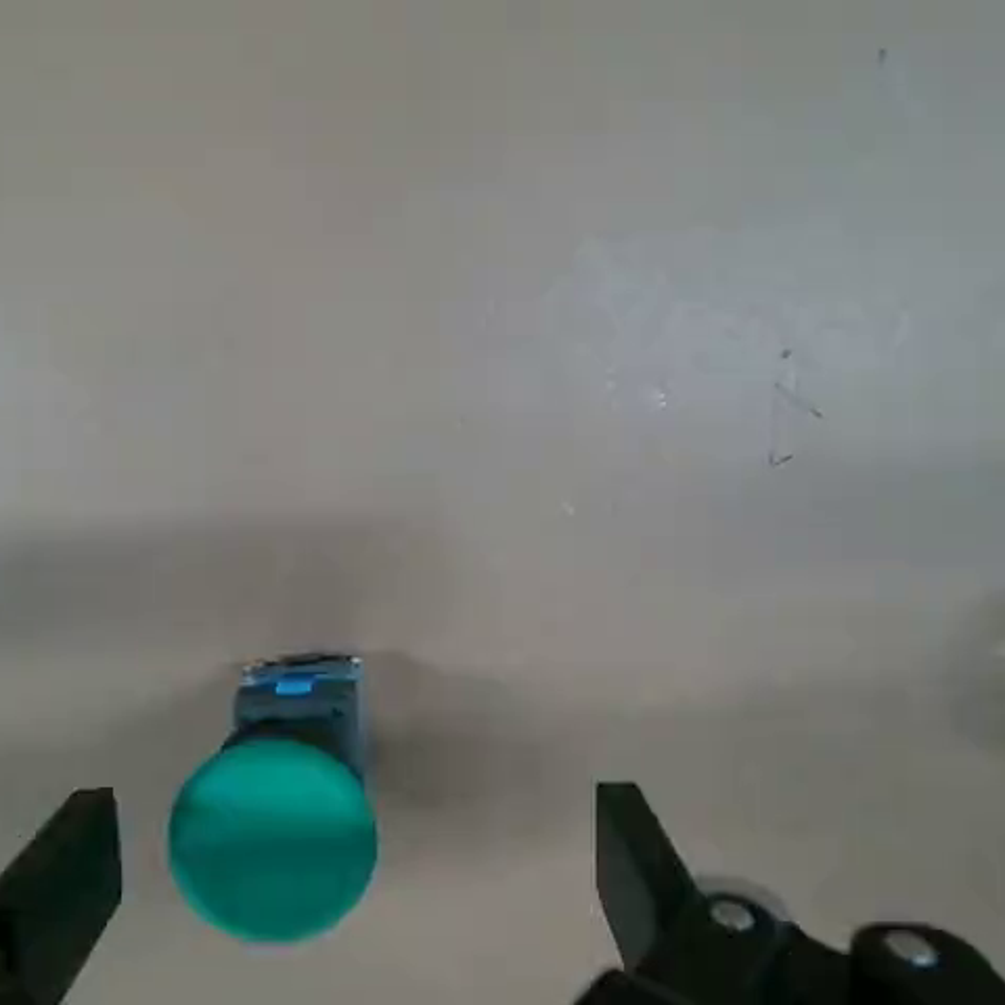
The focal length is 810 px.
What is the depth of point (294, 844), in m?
0.151
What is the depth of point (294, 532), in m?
0.221
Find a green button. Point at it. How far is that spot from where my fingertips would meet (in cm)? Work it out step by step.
Where the fingertips would meet: at (364, 790), depth ~ 15.6 cm
Green button: at (273, 825), depth ~ 15.1 cm
Forward = object depth - fingertip depth = 15.1 - 15.6 = -0.5 cm
Right of the fingertips ~ -1.7 cm
Down from the fingertips ~ 0.5 cm
Straight-line distance = sqrt(forward**2 + right**2 + down**2) = sqrt((-0.5)**2 + (-1.7)**2 + 0.5**2) = 1.8 cm
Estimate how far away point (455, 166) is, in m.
0.215
